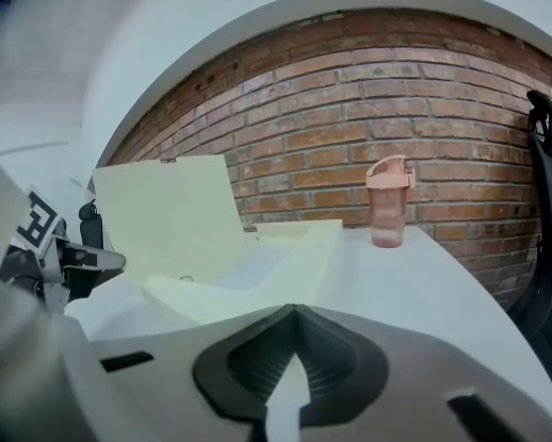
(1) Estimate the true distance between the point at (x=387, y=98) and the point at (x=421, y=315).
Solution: 19.3 inches
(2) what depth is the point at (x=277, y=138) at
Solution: 18.2 inches
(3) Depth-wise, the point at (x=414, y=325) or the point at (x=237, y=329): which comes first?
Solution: the point at (x=237, y=329)
